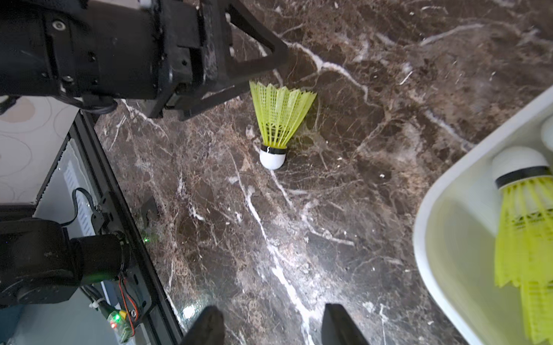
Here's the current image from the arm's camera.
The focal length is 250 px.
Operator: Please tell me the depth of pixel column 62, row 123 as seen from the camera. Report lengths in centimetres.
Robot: 51.8
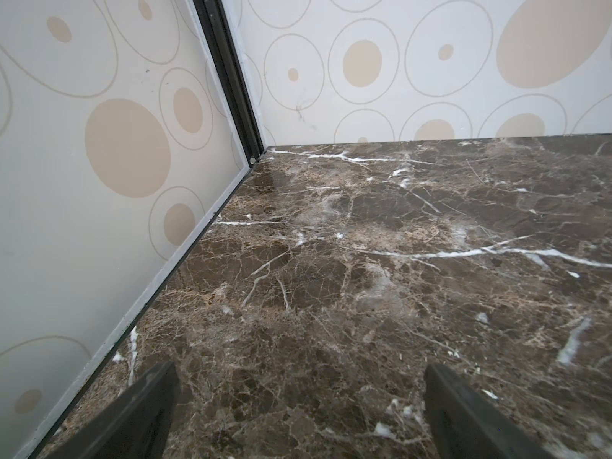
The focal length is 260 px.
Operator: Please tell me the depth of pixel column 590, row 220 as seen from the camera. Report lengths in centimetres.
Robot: 23.8
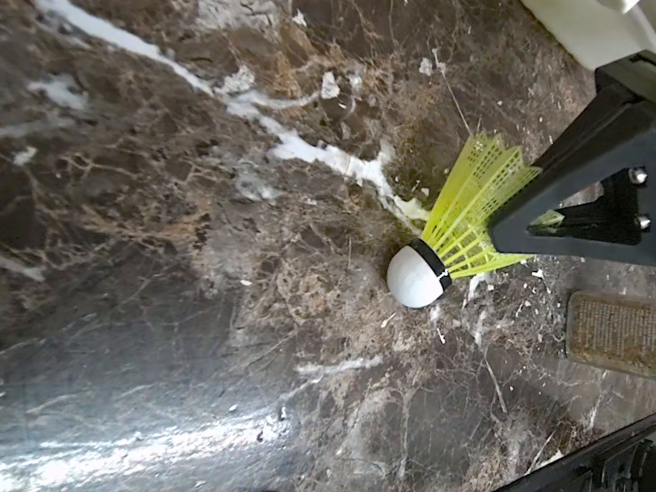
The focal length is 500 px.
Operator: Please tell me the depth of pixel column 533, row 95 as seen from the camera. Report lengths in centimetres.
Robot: 30.8
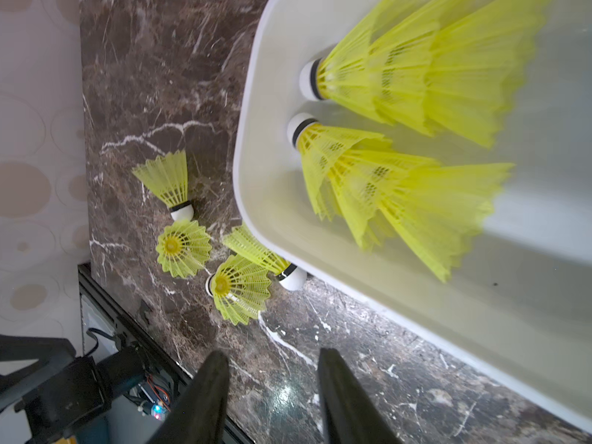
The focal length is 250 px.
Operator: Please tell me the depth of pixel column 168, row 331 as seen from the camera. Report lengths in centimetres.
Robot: 38.1
